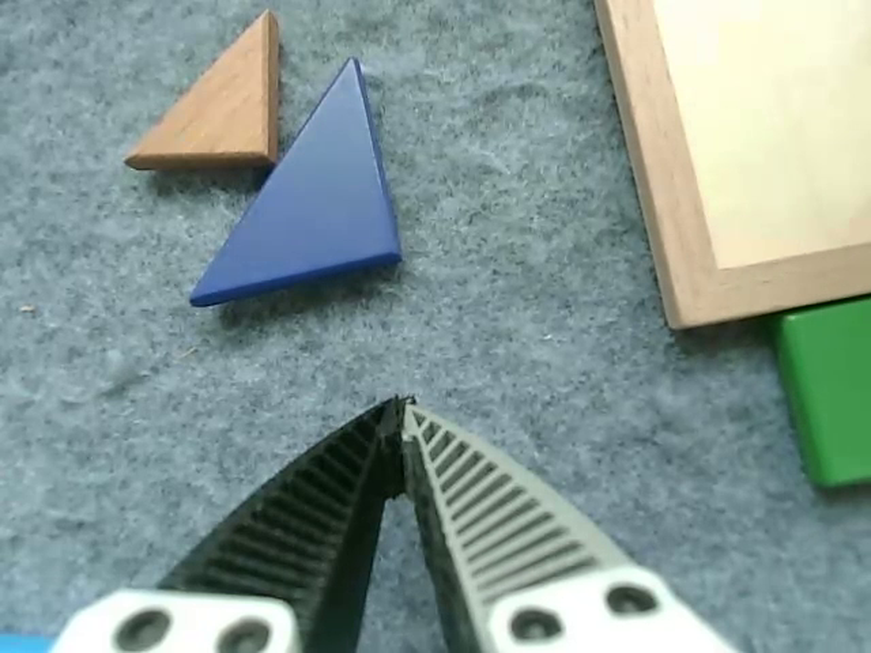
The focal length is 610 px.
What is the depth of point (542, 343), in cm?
13.5
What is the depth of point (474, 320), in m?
0.137
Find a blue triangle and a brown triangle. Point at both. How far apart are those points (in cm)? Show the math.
Blue triangle: at (319, 221), depth ≈ 13.3 cm
Brown triangle: at (222, 123), depth ≈ 13.7 cm
Gap across the image ≈ 3.1 cm
Depth gap = 13.7 − 13.3 = 0.4 cm
Straight-line distance = √(gap across the image² + depth gap²) = √(3.1² + 0.4²) = 3.1 cm
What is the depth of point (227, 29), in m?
0.149
